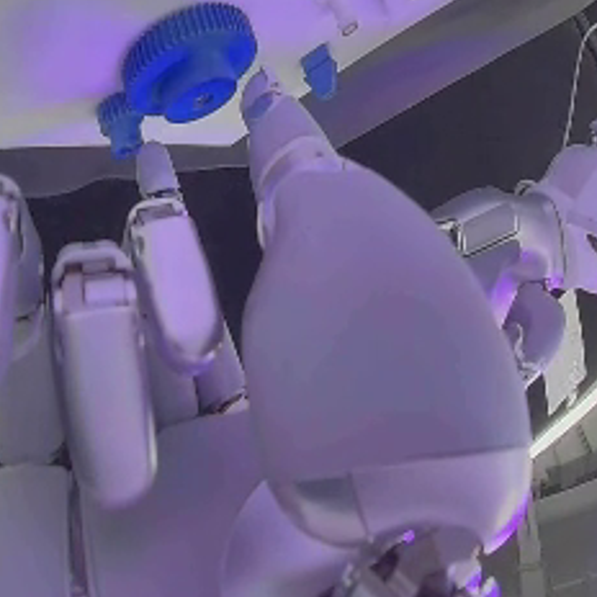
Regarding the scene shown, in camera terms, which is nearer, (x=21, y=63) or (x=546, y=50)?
(x=21, y=63)

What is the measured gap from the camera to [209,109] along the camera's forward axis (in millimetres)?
142

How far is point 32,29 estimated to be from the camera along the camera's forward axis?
0.231 feet

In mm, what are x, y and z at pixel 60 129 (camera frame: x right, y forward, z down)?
(-114, 132, -61)

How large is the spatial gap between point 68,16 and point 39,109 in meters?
0.051

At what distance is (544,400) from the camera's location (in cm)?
105.3

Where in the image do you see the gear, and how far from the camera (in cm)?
(189, 63), 11.2 cm

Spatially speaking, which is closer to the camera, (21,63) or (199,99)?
(21,63)

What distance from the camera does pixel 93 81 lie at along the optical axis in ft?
0.371

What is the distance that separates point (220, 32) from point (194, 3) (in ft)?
0.043

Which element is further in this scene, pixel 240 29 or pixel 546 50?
pixel 546 50

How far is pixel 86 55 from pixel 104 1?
1.00 inches

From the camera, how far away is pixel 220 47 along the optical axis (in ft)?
0.377

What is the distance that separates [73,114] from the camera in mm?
127

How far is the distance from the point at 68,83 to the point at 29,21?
0.130ft

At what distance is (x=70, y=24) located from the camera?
0.257ft

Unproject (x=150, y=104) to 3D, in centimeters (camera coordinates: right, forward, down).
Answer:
(-6.1, 12.4, -6.3)

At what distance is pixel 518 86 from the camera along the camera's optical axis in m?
0.566
